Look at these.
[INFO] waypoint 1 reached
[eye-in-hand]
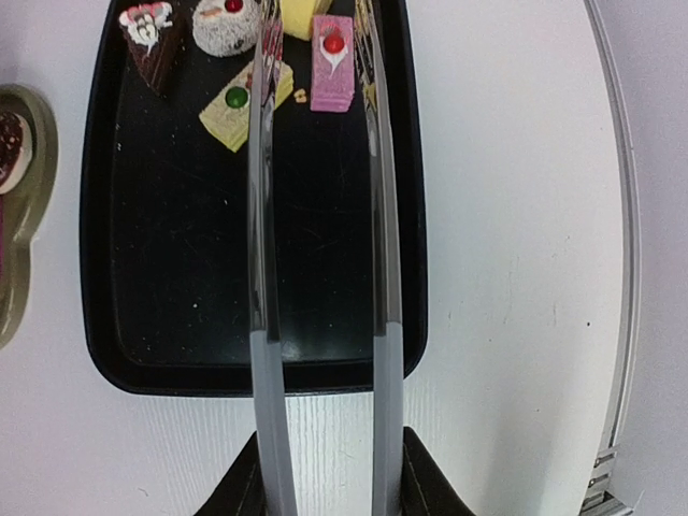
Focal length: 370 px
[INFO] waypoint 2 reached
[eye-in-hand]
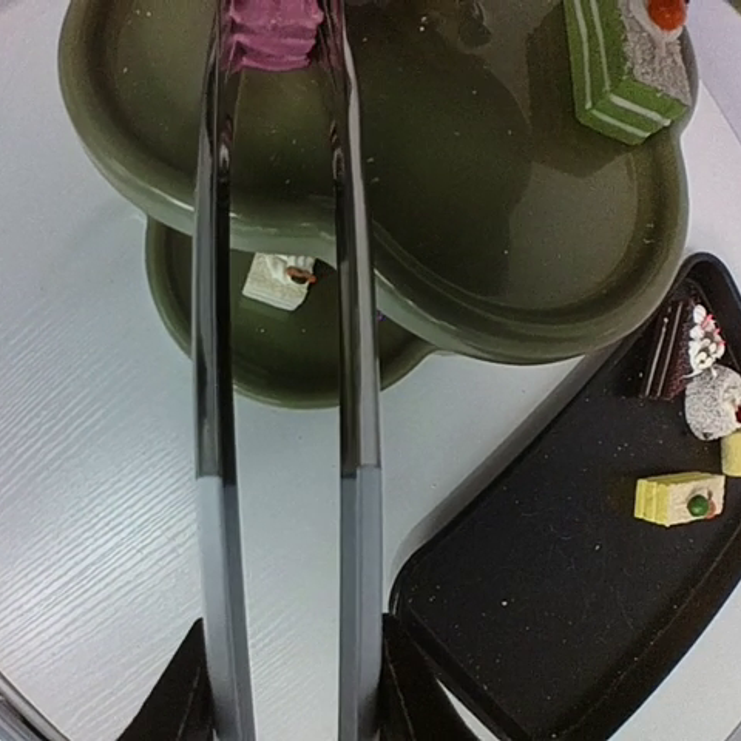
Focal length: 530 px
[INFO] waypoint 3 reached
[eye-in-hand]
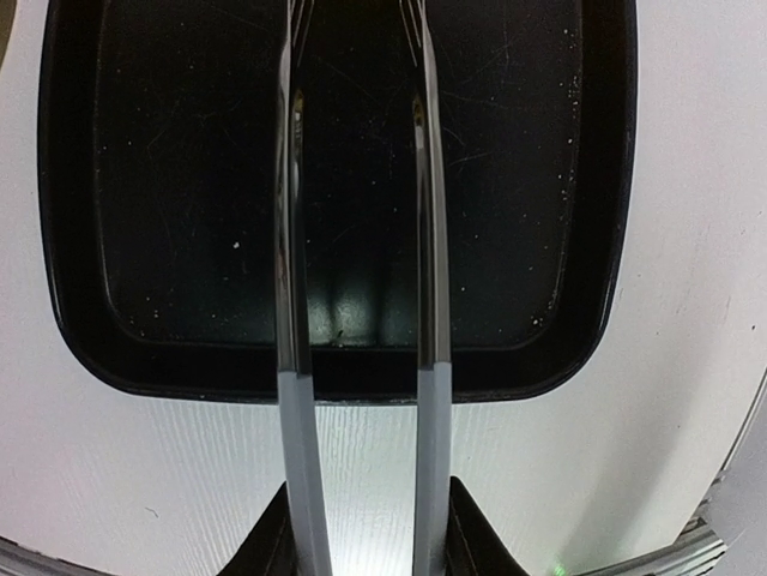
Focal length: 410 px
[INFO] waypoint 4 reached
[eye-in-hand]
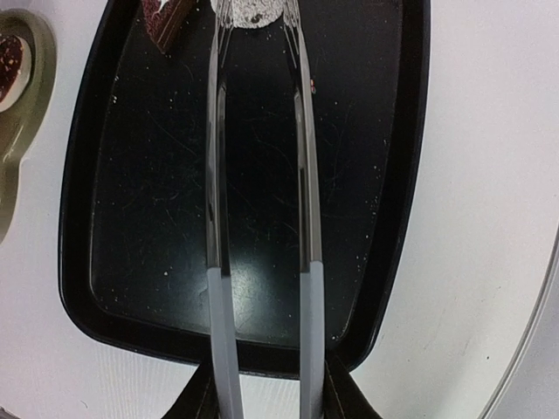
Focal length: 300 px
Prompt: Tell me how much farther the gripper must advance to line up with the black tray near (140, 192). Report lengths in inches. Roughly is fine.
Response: 5

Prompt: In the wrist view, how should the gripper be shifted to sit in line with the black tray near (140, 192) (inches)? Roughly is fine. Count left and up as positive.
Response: (4, 0)

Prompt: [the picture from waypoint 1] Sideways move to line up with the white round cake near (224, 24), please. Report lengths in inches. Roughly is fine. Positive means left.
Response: 3

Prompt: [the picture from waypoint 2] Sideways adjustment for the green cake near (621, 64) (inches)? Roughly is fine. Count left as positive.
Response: -4

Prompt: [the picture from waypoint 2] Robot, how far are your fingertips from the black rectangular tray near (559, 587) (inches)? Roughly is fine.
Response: 11

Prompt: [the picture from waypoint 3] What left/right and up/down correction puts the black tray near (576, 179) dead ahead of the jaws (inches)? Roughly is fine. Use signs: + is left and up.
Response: (-4, 2)

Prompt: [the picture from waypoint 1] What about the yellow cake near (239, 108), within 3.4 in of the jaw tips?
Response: No

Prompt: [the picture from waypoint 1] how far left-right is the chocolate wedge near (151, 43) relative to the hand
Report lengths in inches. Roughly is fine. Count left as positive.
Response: 5

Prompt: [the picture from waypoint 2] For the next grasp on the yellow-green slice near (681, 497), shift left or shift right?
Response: right

